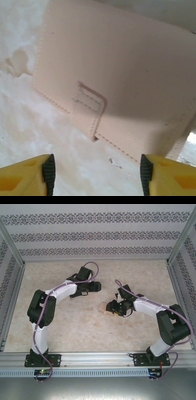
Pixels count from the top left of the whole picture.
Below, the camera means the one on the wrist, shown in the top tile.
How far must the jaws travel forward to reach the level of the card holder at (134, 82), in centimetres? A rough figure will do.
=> 3 centimetres.
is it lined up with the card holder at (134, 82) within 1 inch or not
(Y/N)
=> N.
